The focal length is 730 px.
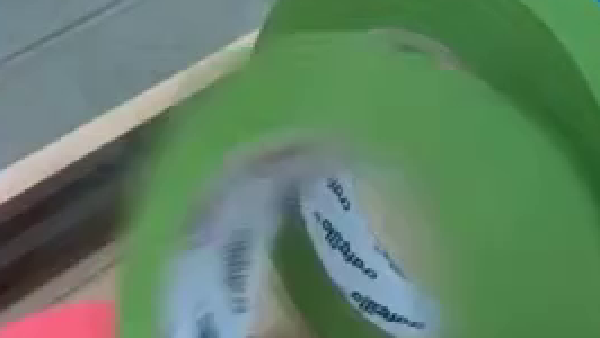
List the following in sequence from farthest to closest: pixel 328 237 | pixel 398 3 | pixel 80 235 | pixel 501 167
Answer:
pixel 80 235, pixel 328 237, pixel 398 3, pixel 501 167

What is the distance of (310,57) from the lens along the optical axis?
15.3 cm

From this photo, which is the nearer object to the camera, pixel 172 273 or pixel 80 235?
pixel 172 273

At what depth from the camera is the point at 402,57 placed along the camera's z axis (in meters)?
0.14

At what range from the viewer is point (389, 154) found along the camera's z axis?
13.7 centimetres

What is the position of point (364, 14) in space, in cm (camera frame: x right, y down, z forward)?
(1.5, -3.4, 16.7)

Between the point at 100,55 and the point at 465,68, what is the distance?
1327 mm

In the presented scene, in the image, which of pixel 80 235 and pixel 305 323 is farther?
pixel 80 235

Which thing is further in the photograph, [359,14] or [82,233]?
[82,233]

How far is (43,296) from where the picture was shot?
0.791ft

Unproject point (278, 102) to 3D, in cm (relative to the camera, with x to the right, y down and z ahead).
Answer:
(-0.4, -1.3, 15.6)

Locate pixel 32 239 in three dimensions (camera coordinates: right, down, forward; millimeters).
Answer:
(-80, 23, 243)

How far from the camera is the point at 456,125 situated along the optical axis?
5.26 inches

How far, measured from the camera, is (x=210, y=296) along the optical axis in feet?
0.55

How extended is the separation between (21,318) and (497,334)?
15.5 cm

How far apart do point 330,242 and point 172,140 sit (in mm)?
55

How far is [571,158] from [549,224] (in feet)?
0.06

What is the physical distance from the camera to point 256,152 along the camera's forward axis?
0.516 feet

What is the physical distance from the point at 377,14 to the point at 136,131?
0.12 m

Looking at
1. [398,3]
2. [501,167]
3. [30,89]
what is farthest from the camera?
[30,89]

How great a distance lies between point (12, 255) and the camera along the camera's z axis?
9.48 inches

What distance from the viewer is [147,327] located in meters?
0.17

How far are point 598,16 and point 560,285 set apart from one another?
6.1 cm
